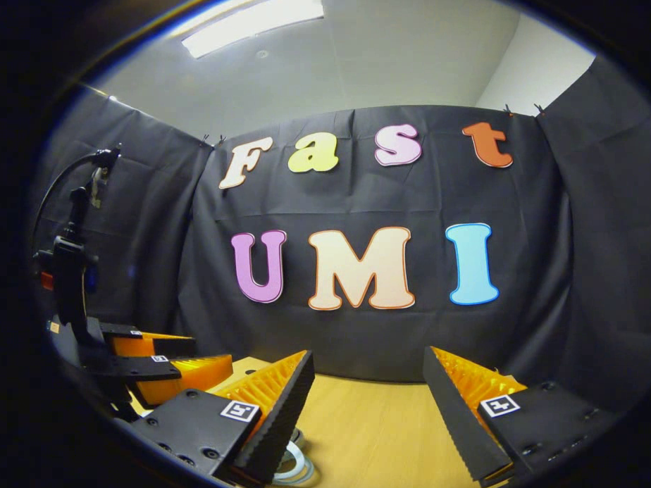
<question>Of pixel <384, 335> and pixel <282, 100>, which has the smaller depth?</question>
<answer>pixel <384, 335></answer>
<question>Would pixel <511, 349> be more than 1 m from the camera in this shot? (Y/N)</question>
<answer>N</answer>
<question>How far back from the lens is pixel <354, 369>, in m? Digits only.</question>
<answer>0.708</answer>
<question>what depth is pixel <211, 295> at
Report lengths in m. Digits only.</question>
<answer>0.958</answer>
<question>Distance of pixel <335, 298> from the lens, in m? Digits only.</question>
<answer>0.761</answer>
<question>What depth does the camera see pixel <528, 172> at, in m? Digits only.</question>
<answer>0.606</answer>
